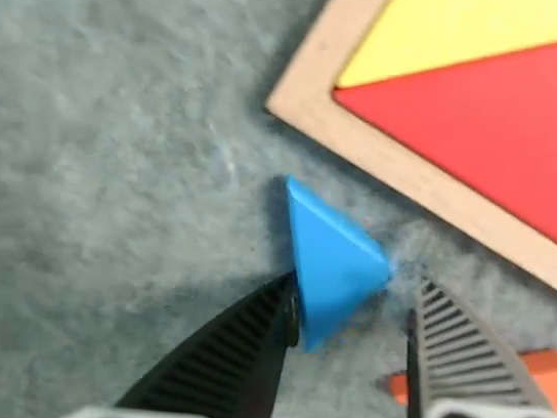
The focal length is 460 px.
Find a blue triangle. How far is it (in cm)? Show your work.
Location: (341, 264)
Endpoints: (295, 263), (383, 252)
Size in pixels = sqrt((383 - 295)**2 + (263 - 252)**2) = 89 px
Actual size ~ 2.1 cm
Distance = focal length * actual size / size in pixels = 460 * 2.1 / 89 = 10.9 cm
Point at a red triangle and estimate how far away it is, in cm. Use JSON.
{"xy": [542, 128], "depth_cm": 8.9}
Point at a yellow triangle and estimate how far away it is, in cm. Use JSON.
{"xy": [458, 10], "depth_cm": 7.9}
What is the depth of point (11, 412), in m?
0.139
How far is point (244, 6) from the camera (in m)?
0.088
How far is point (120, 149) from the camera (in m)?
0.101
